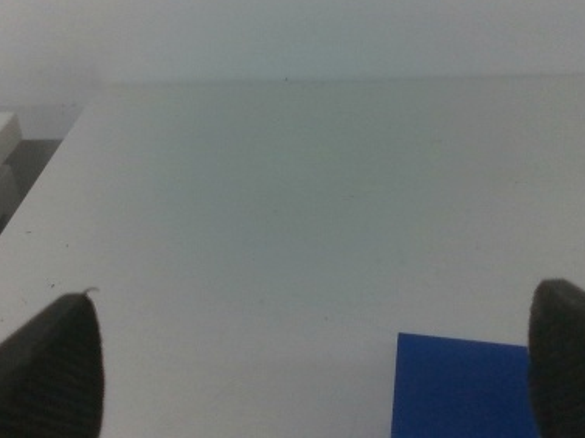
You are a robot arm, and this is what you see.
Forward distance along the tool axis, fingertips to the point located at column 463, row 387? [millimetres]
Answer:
116 mm
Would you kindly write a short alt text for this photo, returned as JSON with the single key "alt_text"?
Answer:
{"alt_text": "A mostly bare white surface with a flat-looking blue shape near the bottom right, seen between two dark fingers."}
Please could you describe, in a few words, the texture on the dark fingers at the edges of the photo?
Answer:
Fine parallel ridges
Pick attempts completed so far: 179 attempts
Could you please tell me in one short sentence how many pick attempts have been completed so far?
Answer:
So far, 179 pick attempts have been completed.
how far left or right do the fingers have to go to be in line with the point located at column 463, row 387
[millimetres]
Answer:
right by 61 mm
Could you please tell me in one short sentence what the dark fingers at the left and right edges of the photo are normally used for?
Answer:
They are normally used for gripping and holding objects.
